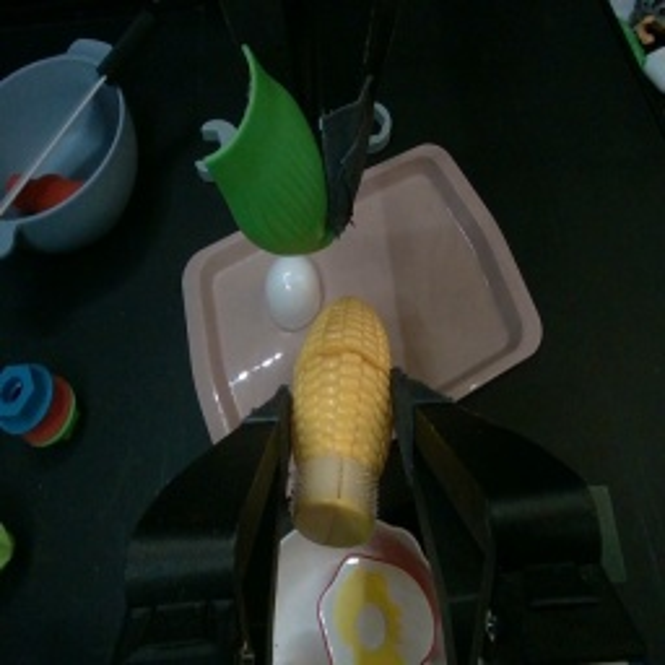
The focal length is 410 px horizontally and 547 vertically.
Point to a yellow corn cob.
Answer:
(344, 403)

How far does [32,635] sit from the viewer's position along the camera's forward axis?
0.704 ft

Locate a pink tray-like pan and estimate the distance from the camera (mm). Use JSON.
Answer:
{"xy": [448, 255], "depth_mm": 274}

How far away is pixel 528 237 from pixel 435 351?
96mm

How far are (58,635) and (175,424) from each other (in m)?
0.099

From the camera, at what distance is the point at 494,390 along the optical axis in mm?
246

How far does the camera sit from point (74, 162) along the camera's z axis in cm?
31.2

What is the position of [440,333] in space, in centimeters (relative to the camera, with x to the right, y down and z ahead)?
(6.7, -0.1, 25.8)

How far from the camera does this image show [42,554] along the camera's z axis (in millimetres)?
227

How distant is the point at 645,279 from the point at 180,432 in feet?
1.011

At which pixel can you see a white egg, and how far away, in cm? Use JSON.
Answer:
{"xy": [294, 281], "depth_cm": 24.6}

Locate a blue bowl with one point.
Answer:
(63,144)

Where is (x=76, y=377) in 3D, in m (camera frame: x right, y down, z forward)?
(-0.166, 0.021, 0.260)

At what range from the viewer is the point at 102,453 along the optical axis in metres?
0.244

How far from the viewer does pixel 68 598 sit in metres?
0.220

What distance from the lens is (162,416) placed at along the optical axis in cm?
25.0

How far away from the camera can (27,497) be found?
0.237 metres

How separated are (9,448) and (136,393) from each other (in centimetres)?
7.9
